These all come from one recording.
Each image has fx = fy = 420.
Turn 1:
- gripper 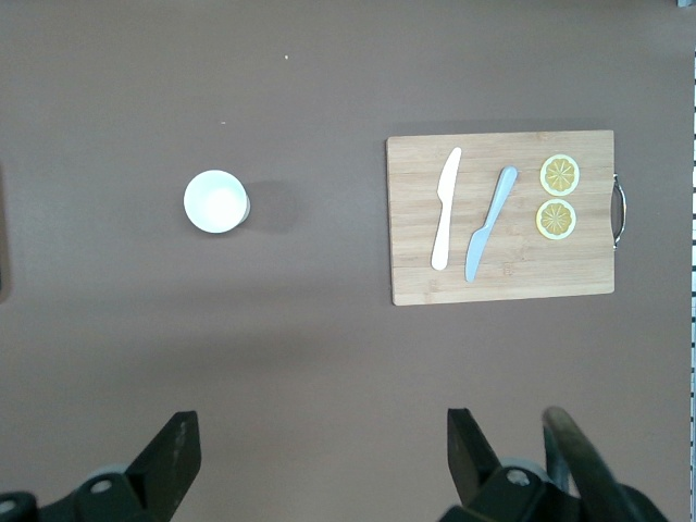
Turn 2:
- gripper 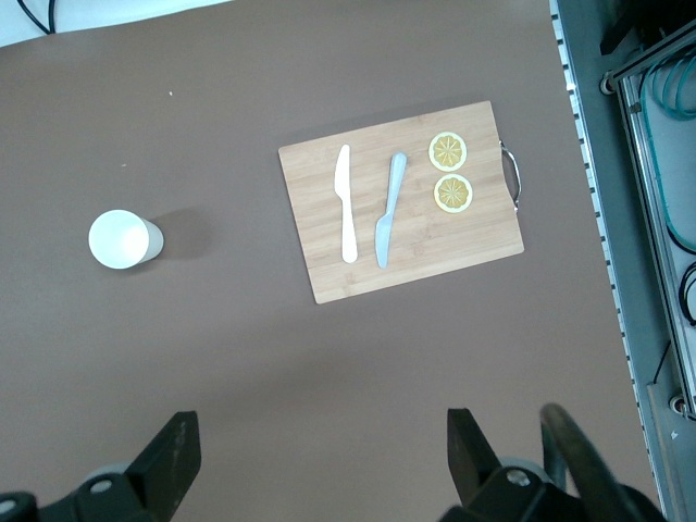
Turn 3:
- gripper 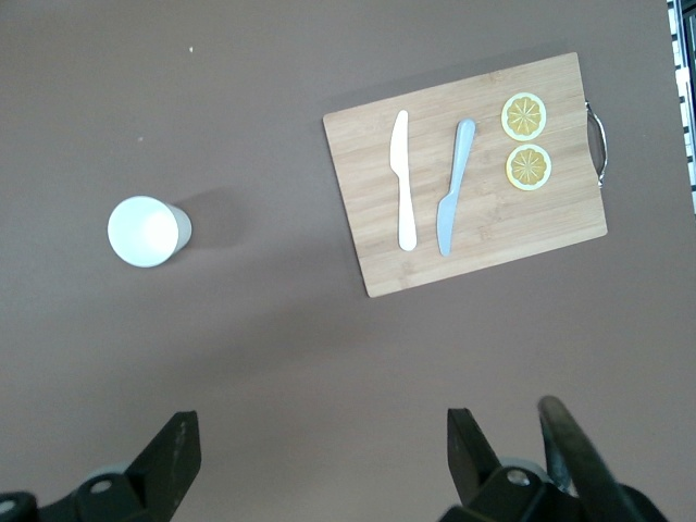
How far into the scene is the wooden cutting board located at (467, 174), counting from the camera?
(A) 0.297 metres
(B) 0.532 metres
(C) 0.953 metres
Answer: B
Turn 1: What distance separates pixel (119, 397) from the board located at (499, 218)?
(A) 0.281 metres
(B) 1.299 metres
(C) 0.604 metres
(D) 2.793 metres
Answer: C
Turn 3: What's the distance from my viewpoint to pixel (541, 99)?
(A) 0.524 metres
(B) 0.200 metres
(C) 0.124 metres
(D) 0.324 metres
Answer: A
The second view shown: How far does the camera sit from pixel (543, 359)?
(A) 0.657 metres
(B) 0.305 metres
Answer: A
